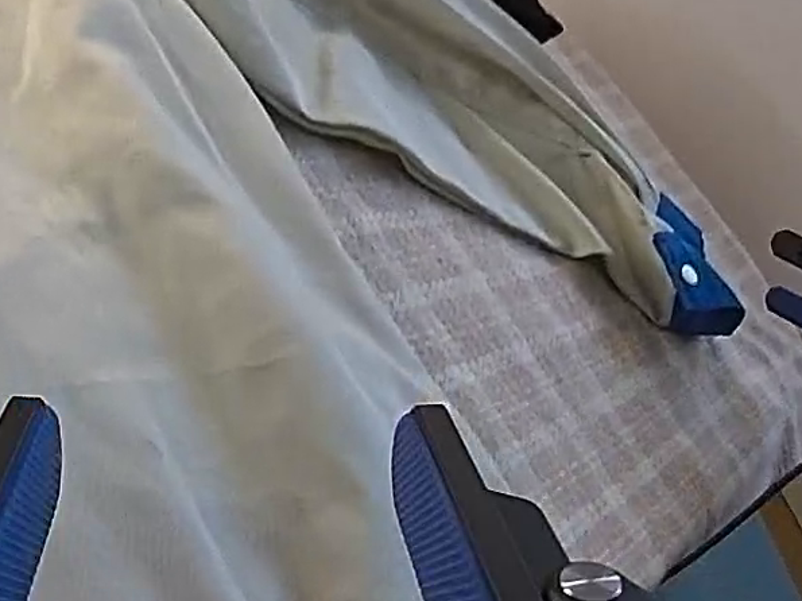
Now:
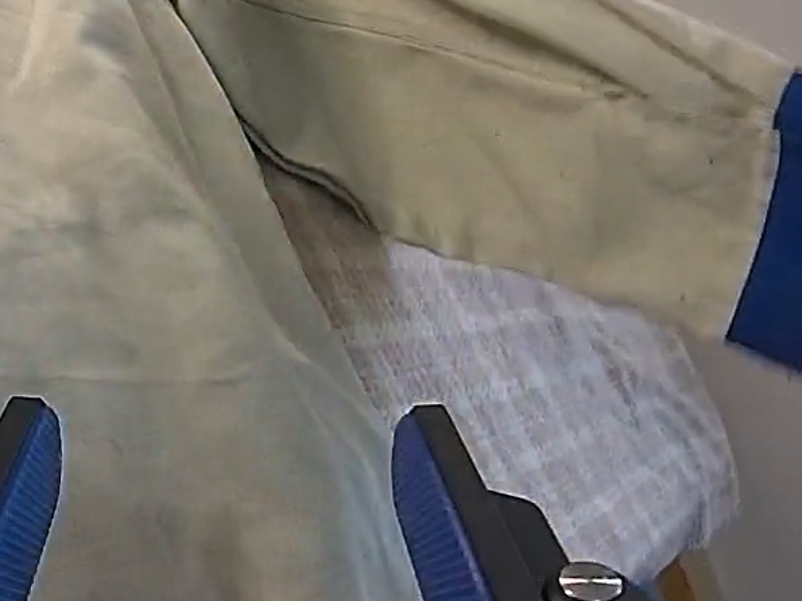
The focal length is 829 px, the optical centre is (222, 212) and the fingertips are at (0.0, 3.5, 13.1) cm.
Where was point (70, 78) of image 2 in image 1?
[74, 76]
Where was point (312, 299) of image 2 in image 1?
[352, 269]
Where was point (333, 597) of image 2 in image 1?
[398, 579]
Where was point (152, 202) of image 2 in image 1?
[171, 190]
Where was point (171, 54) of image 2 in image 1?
[176, 37]
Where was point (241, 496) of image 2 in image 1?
[291, 483]
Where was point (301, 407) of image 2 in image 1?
[347, 384]
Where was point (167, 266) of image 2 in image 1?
[192, 253]
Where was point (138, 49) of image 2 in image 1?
[140, 36]
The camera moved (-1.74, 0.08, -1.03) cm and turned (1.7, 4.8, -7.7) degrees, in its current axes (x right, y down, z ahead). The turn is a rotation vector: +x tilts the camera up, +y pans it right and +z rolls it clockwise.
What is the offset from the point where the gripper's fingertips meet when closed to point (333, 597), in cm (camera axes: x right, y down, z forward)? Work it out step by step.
Match in image 1: (398, 579)
Lens distortion: large, but it has little effect on this depth
Corrected for the turn = (398, 579) rotated by (-1.7, -4.8, 7.7) degrees = (276, 620)
Disparity in x = 276 − 333 = -57 px
Pixels from centre = 276 − 222 = 54 px
Depth = (focal length × move right − pixels from centre × move ahead) / disparity = (829 × (-1.74) − 54 × (-1.03)) / (-57) = (-1442.46 − (-55.62)) / (-57) = -1386.84 / (-57) = 24.3 cm
Right of the camera ≈ 3.6 cm
Down from the camera ≈ 12.4 cm
Offset = (right, down, depth) − fingertips = (3.6, 12.4, 24.3) − (0.0, 3.5, 13.1) = (3.6, 8.9, 11.2) cm
Between the fingers? no
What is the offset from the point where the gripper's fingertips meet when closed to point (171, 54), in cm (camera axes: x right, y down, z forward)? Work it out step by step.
Match in image 1: (176, 37)
Lens distortion: small
Corrected for the turn = (176, 37) rotated by (-1.7, -4.8, 7.7) degrees = (129, 52)
Disparity in x = 129 − 171 = -42 px
Pixels from centre = 129 − 222 = -93 px
Depth = (focal length × move right − pixels from centre × move ahead) / disparity = (829 × (-1.74) − (-93) × (-1.03)) / (-42) = (-1442.46 − 95.79) / (-42) = -1538.25 / (-42) = 36.6 cm
Right of the camera = (x − centre x) × depth / focal length = (171 − 222) × 36.6 / 829 = -2.3 cm
Down from the camera = (y − centre y) × depth / focal length = (54 − 212) × 36.6 / 829 = -7.0 cm
Offset = (right, down, depth) − fingertips = (-2.3, -7.0, 36.6) − (0.0, 3.5, 13.1) = (-2.3, -10.5, 23.5) cm
Between the fingers? no
